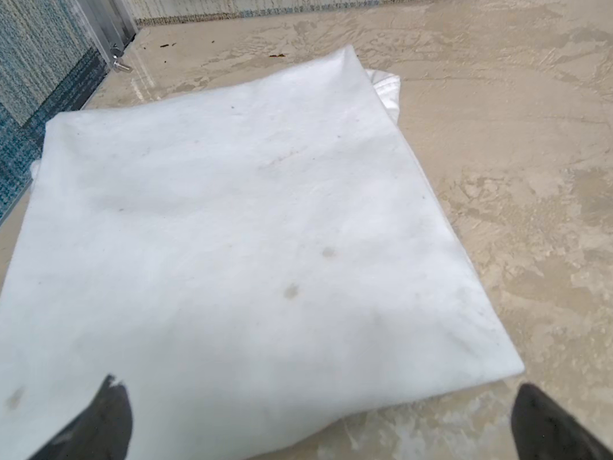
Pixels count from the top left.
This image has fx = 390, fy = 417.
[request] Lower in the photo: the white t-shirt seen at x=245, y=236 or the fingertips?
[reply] The fingertips.
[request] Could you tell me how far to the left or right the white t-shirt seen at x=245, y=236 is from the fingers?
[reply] Left by 3.5 cm.
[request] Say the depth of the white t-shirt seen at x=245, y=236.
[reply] 18.9 cm.
